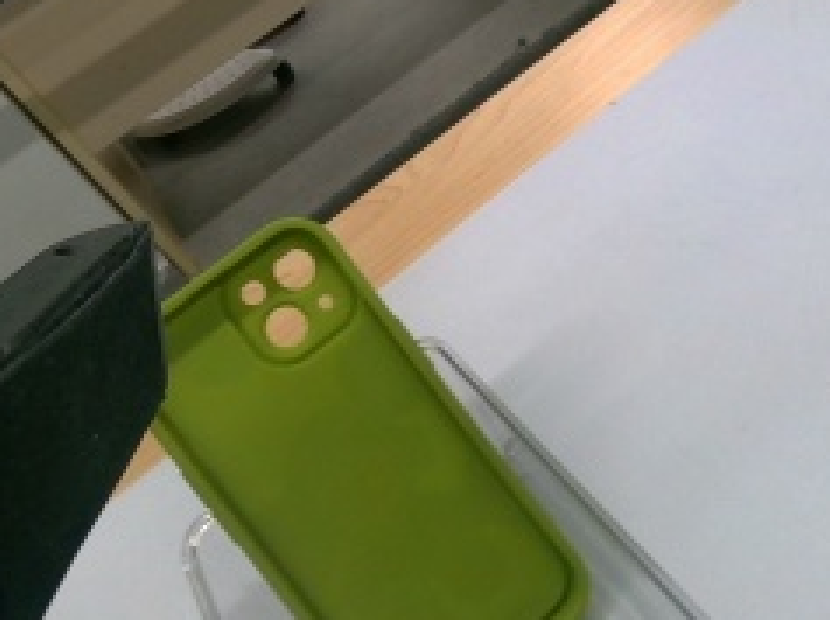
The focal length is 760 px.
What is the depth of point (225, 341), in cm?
23.3
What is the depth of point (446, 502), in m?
0.236
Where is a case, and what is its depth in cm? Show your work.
Position in the image: (362, 471)
Edge pixels: (247, 555), (454, 400)
Size in the image = √((454 − 247)² + (555 − 400)²) = 259 px
Physical size ≈ 7.5 cm
Depth = focal length × physical size / size in the image = 760 × 7.5 / 259 = 22.0 cm
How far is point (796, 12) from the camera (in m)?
0.395
